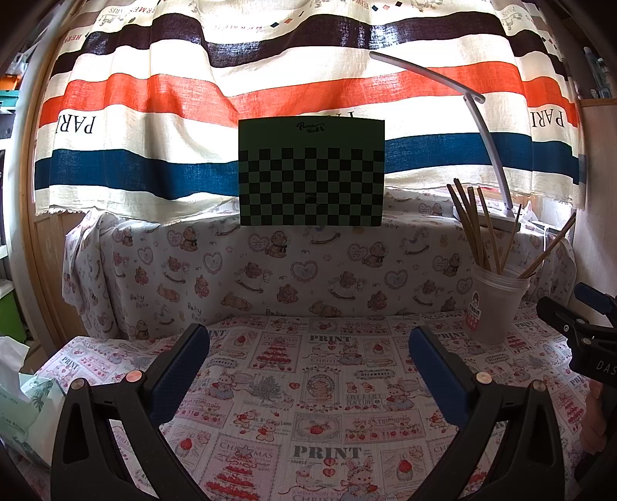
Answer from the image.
Checking the spot at (x=338, y=398) against the spot at (x=471, y=96), the one with less depth is the spot at (x=338, y=398).
Checking the spot at (x=334, y=420) against the spot at (x=258, y=356), the one with less depth is the spot at (x=334, y=420).
Checking the spot at (x=250, y=406) against the spot at (x=219, y=188), the one with less depth is the spot at (x=250, y=406).
